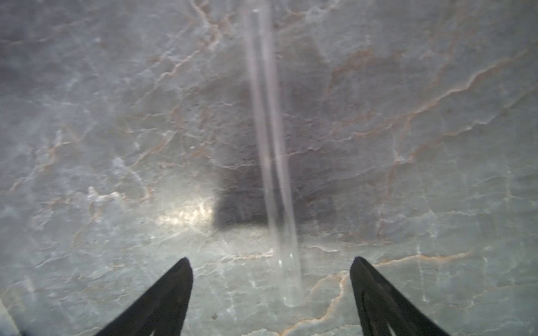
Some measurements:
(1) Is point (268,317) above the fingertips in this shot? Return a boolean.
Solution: False.
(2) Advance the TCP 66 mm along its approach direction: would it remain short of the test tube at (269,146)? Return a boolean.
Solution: False
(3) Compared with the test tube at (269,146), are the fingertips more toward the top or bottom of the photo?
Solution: The fingertips are closer to the bottom edge than the test tube at (269,146).
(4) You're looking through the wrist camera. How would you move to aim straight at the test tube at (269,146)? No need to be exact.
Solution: Jog 1 mm to the left and 50 mm up.
